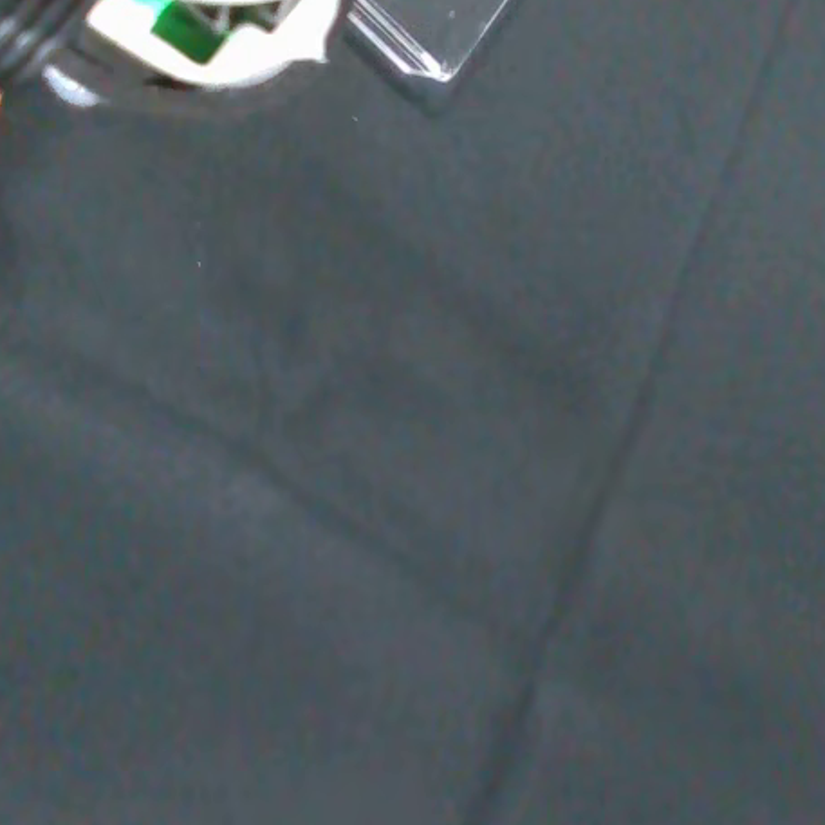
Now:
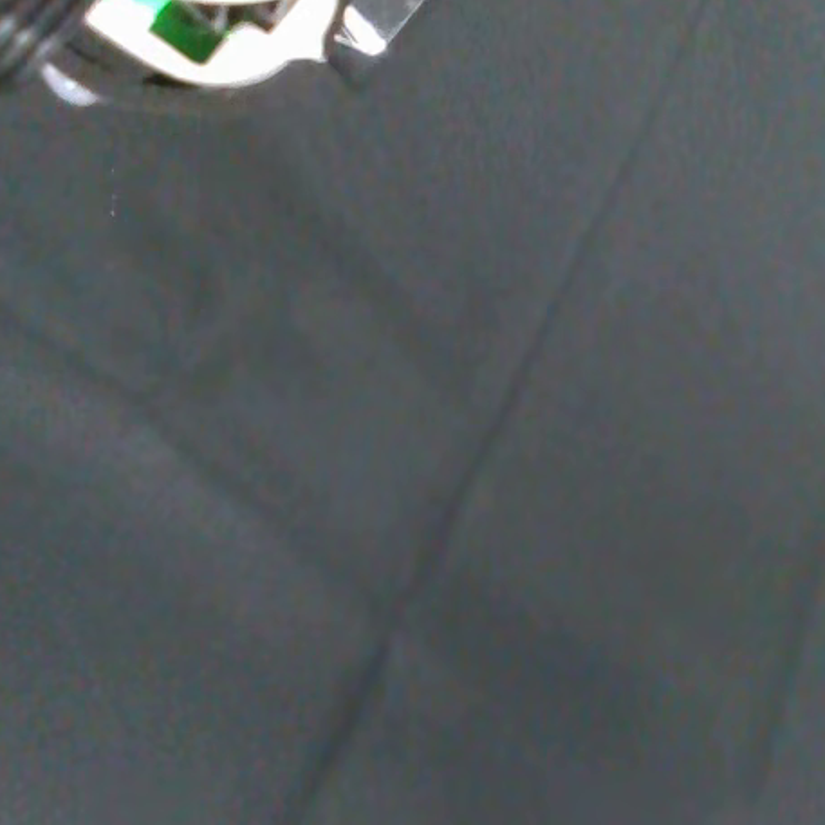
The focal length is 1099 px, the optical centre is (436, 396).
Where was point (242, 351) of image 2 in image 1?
[343, 389]
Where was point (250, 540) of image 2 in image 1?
[372, 584]
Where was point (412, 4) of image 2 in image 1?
[482, 27]
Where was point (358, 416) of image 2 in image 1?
[472, 446]
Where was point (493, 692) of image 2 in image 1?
[660, 734]
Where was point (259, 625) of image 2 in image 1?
[391, 673]
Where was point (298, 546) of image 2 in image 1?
[424, 586]
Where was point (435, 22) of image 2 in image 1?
[508, 43]
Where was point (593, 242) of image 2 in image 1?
[706, 245]
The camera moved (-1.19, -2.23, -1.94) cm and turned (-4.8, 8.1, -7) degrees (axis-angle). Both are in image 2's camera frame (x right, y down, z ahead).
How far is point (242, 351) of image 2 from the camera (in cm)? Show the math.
Match in image 1: (343, 389)
Lens distortion: small
With the camera's turn undone = (343, 389) rotated by (4.8, -8.1, 7) degrees = (190, 274)
Disparity in y = 274 - 351 = -77 px
Pixels from centre = 274 - 396 = -122 px
Depth = (focal length * move down - pixels from centre * move ahead) / disparity = (1099 * (-2.23) - (-122) * (-1.94)) / (-77) = (-2450.77 - 236.68) / (-77) = -2687.45 / (-77) = 34.9 cm
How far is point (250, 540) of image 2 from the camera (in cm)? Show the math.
Match in image 1: (372, 584)
Lens distortion: small
With the camera's turn undone = (372, 584) rotated by (4.8, -8.1, 7) degrees = (198, 474)
Disparity in y = 474 - 540 = -66 px
Pixels from centre = 474 - 396 = 78 px
Depth = (focal length * move down - pixels from centre * move ahead) / disparity = (1099 * (-2.23) - 78 * (-1.94)) / (-66) = (-2450.77 - (-151.32)) / (-66) = -2299.45 / (-66) = 34.8 cm
